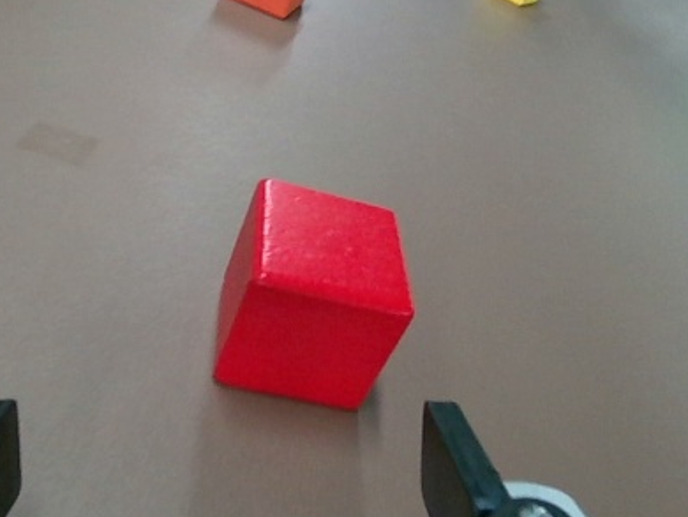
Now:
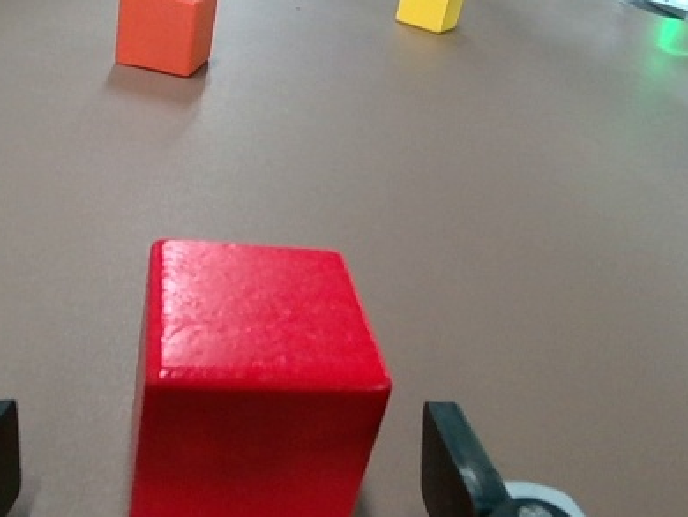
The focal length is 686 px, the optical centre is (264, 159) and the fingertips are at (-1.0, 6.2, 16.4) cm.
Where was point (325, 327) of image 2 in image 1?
[375, 265]
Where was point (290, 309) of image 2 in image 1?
[352, 248]
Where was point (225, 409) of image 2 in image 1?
[298, 306]
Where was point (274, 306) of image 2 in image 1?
[341, 243]
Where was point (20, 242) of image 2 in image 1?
[144, 150]
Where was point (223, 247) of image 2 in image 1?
[310, 193]
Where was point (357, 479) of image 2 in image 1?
[375, 371]
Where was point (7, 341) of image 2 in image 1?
[136, 226]
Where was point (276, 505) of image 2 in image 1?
[316, 377]
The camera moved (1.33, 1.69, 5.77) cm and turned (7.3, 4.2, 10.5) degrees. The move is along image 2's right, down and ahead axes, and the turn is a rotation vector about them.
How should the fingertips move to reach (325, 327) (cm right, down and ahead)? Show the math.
Same point in image 1: (375, 265)
Lens distortion: small
With the camera's turn undone = (375, 265) rotated by (-7.3, -4.2, -10.5) degrees = (352, 337)
Shift in x = 352 − 325 = 27 px
Pixels from centre = 352 − 264 = 88 px
Depth = (focal length × move right − pixels from centre × move ahead) / shift = (686 × 1.33 − 88 × 5.77) / 27 = (912.38 − 507.76) / 27 = 404.62 / 27 = 15.0 cm
Right of the camera = (x − centre x) × depth / focal length = (325 − 264) × 15.0 / 686 = 1.3 cm
Down from the camera = (y − centre y) × depth / focal length = (327 − 159) × 15.0 / 686 = 3.7 cm
Offset = (right, down, depth) − fingertips = (1.3, 3.7, 15.0) − (-1.0, 6.2, 16.4) = (2.3, -2.5, -1.4) cm
If I closed now, would that point be between the fingertips? no
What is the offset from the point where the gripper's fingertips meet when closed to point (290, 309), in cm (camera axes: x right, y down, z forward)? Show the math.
Same point in image 1: (352, 248)
Lens distortion: small
With the camera's turn undone = (352, 248) rotated by (-7.3, -4.2, -10.5) degrees = (326, 324)
Shift in x = 326 − 290 = 36 px
Pixels from centre = 326 − 264 = 62 px
Depth = (focal length × move right − pixels from centre × move ahead) / shift = (686 × 1.33 − 62 × 5.77) / 36 = (912.38 − 357.74) / 36 = 554.64 / 36 = 15.4 cm
Right of the camera = (x − centre x) × depth / focal length = (290 − 264) × 15.4 / 686 = 0.6 cm
Down from the camera = (y − centre y) × depth / focal length = (309 − 159) × 15.4 / 686 = 3.4 cm
Offset = (right, down, depth) − fingertips = (0.6, 3.4, 15.4) − (-1.0, 6.2, 16.4) = (1.6, -2.8, -1.0) cm
If I closed now, would that point be between the fingertips? no
